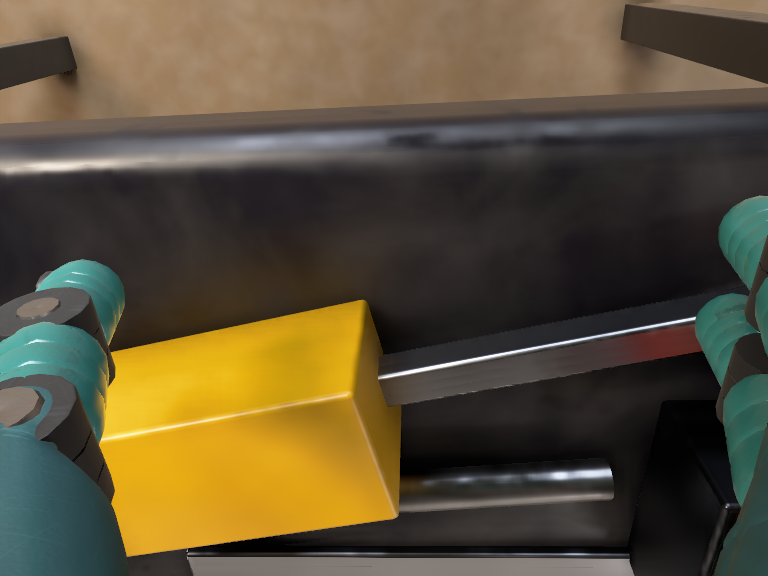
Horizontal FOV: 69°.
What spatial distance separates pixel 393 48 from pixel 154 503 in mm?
855

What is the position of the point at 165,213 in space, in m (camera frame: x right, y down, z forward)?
(-0.072, -0.024, 0.184)

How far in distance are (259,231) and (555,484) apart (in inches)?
5.76

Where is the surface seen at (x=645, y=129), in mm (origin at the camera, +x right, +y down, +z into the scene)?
(79, -48, 169)

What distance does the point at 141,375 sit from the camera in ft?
0.62

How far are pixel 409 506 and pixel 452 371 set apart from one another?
71 millimetres

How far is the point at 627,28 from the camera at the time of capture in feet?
2.77

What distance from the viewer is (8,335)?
0.10 metres

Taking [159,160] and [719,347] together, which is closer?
[719,347]

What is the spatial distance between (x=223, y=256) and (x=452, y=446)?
0.387 feet

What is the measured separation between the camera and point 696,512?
18.6 cm

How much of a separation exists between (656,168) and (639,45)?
33.47 inches

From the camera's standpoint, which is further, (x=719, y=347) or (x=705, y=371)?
(x=705, y=371)

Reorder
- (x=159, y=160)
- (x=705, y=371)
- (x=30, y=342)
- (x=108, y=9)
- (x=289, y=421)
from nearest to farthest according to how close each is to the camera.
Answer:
(x=30, y=342) → (x=289, y=421) → (x=159, y=160) → (x=705, y=371) → (x=108, y=9)

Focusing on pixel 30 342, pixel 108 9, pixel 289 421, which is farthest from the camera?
pixel 108 9

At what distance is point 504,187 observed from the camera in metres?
0.17

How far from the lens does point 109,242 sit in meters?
0.19

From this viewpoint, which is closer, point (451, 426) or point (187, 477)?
point (187, 477)

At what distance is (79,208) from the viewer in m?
0.18

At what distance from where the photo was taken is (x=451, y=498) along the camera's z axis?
0.718ft

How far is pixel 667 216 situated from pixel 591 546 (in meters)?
0.16

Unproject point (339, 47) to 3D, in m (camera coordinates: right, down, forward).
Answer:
(-0.071, -0.386, 0.899)

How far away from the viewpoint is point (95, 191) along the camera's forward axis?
181mm
